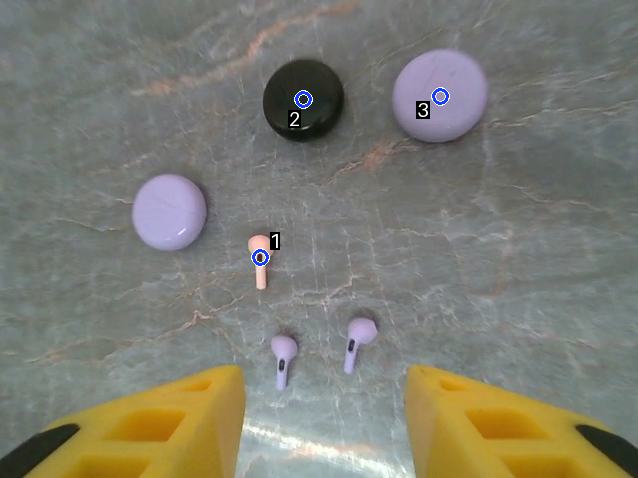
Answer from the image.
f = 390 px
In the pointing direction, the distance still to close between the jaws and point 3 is 146 mm.
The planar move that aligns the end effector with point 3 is 61 mm right and 49 mm up.
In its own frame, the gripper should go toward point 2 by 12 mm left and 45 mm up.
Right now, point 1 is 147 mm from the gripper tips.
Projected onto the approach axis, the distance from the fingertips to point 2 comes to 168 mm.
